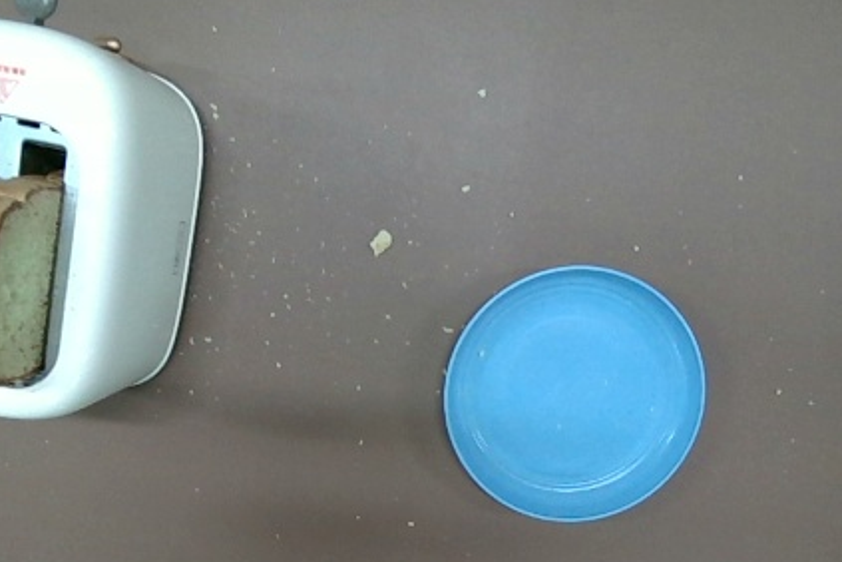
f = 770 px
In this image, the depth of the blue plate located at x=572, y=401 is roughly 60.7 cm.
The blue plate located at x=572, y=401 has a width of 19.9 cm.
